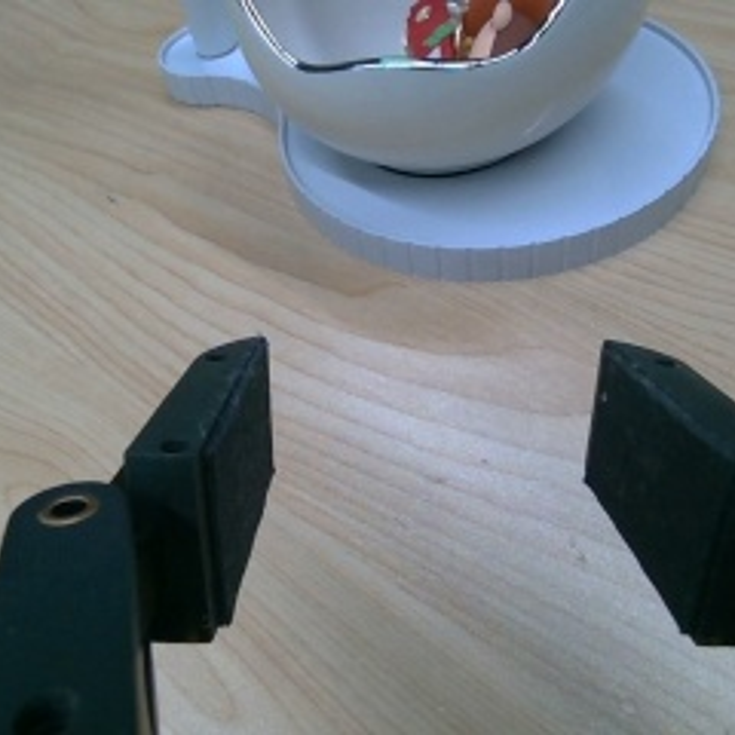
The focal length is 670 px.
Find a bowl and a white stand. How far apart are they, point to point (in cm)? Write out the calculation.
Bowl: at (418, 114), depth ~ 19.1 cm
White stand: at (525, 218), depth ~ 22.0 cm
Difference in the image plane ~ 4.4 cm
Depth difference = 22.0 - 19.1 = 2.9 cm
Total distance = sqrt(difference in the image plane**2 + depth difference**2) = sqrt(4.4**2 + 2.9**2) = 5.3 cm
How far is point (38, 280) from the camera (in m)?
0.260
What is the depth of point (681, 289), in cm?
21.1
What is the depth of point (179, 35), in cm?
33.0
